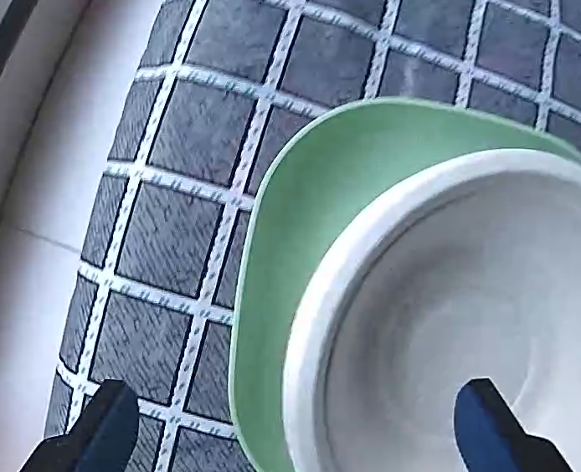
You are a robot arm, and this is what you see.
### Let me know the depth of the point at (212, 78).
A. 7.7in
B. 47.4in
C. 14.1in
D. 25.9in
A. 7.7in

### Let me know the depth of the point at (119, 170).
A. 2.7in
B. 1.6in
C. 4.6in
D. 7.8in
D. 7.8in

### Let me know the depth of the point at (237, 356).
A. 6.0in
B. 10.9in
A. 6.0in

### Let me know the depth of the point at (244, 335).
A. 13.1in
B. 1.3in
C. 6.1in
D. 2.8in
C. 6.1in

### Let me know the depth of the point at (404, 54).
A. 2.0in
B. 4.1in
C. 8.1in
C. 8.1in

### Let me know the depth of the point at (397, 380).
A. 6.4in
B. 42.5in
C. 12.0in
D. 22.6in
A. 6.4in

